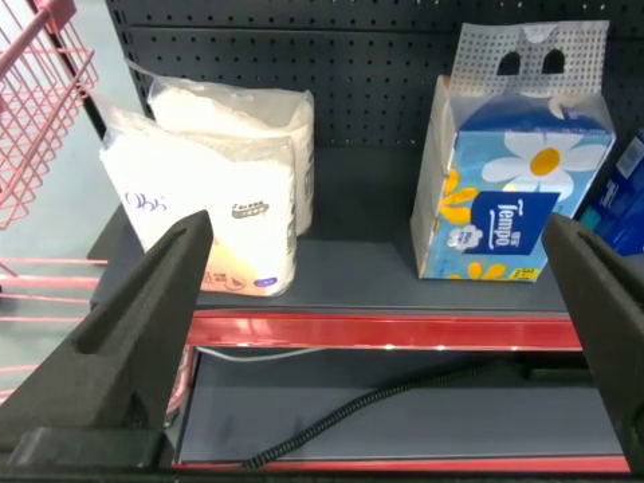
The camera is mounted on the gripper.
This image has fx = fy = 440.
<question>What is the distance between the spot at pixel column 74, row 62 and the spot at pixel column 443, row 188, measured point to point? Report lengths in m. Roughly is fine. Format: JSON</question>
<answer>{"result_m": 0.47}</answer>
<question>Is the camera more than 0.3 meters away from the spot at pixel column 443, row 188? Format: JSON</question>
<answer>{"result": true}</answer>
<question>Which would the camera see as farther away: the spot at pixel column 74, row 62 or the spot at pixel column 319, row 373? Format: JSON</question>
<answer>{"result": "spot at pixel column 319, row 373"}</answer>
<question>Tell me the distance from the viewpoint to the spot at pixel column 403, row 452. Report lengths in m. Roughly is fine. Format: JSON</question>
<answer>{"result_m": 0.74}</answer>
